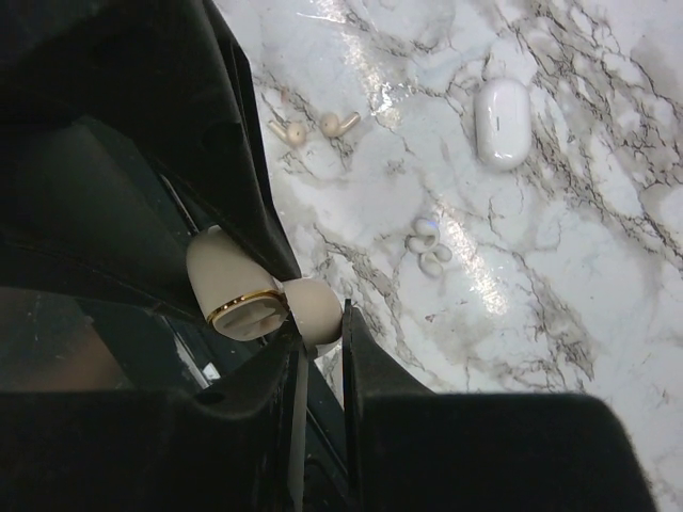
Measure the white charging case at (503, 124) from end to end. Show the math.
Physical size: about 6.7 cm
Edges: (503, 78), (503, 170)
Apparent size = 170 - 78 = 92 px
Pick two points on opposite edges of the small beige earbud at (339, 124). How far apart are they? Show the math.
Physical size: about 2.9 cm
Edges: (319, 125), (355, 124)
Apparent size = sqrt((355 - 319)^2 + (125 - 124)^2) = 36 px
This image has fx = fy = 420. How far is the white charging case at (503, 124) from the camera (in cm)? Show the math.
Depth = focal length * physical size / apparent size = 420 * 6.7 / 92 = 30.6 cm
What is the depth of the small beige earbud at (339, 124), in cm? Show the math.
Depth = focal length * physical size / apparent size = 420 * 2.9 / 36 = 33.8 cm
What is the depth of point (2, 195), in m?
0.082
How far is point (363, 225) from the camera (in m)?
0.350
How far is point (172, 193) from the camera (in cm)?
35.4
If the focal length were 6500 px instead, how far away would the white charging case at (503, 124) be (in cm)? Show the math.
Depth = focal length * physical size / apparent size = 6500 * 6.7 / 92 = 473.4 cm
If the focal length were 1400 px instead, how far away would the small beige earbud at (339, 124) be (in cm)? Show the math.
Depth = focal length * physical size / apparent size = 1400 * 2.9 / 36 = 112.8 cm
